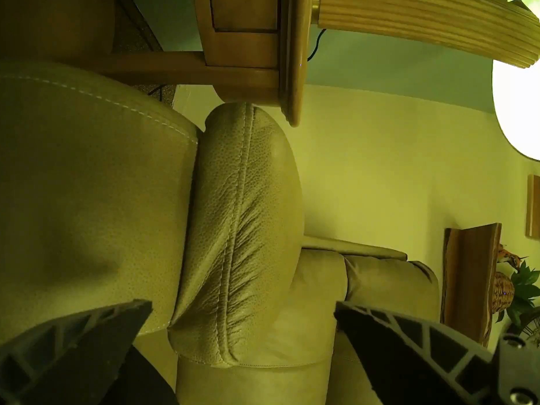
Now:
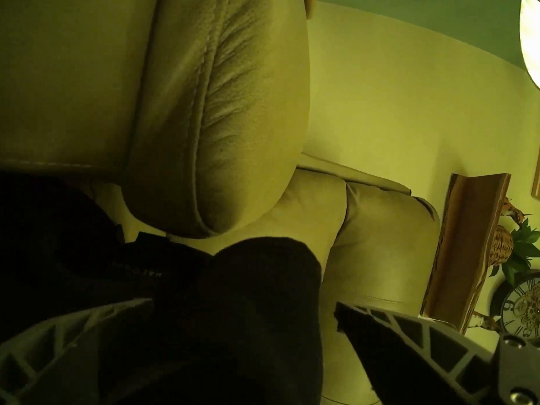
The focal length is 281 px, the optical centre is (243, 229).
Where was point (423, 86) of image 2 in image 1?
[406, 150]
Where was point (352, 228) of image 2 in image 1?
[355, 300]
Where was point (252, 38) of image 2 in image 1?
[260, 224]
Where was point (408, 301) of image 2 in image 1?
hidden
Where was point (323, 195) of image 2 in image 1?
[324, 272]
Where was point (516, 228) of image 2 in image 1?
[515, 272]
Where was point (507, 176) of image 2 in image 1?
[498, 225]
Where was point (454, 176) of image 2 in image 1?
[447, 230]
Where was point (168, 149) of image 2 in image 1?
[205, 311]
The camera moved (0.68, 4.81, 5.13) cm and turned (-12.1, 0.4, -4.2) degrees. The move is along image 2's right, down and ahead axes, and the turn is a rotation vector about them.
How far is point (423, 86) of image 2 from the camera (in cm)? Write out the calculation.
Same point in image 1: (406, 150)
Lens distortion: too large to triangulate
Depth by eye ≈ 104.5 cm
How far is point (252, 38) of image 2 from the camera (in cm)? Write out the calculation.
Same point in image 1: (260, 224)
Lens distortion: too large to triangulate
Depth by eye ≈ 12.1 cm
